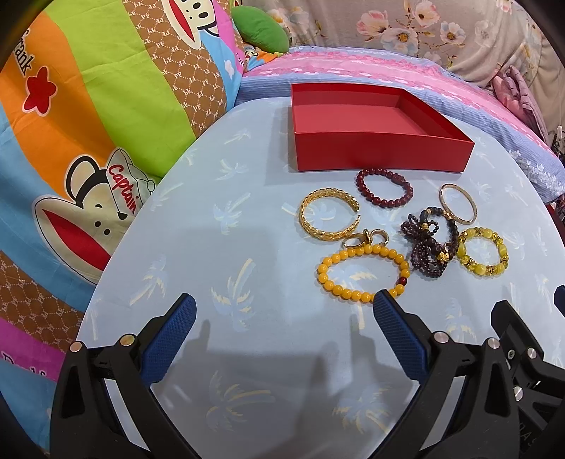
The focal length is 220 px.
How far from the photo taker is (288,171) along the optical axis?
0.809 ft

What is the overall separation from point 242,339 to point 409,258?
0.148 metres

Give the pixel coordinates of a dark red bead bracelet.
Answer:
(384, 187)

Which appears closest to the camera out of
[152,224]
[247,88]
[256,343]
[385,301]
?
[385,301]

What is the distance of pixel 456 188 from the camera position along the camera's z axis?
0.666 feet

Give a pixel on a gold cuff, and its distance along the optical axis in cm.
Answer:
[330,215], 19.9 cm

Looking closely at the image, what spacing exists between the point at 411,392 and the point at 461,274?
0.110 meters

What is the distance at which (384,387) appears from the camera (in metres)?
0.103

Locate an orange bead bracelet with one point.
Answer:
(363, 269)

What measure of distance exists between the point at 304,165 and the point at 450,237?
174mm

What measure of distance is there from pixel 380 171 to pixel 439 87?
2.005ft

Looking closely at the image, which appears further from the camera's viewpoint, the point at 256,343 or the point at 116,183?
the point at 116,183

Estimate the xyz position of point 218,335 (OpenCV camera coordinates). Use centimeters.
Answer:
(-4.6, 7.7, 13.9)

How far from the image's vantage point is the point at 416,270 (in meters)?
0.153

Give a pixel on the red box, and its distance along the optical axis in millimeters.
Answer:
[383, 150], 212 millimeters

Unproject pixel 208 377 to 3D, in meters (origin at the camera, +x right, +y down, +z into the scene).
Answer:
(-0.051, 0.102, 0.119)

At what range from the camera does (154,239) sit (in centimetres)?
20.2

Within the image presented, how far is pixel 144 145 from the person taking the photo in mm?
260

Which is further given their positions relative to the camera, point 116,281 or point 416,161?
point 416,161

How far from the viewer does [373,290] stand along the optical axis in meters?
0.149

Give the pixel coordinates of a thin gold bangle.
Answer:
(458, 203)

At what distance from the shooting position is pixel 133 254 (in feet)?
0.630
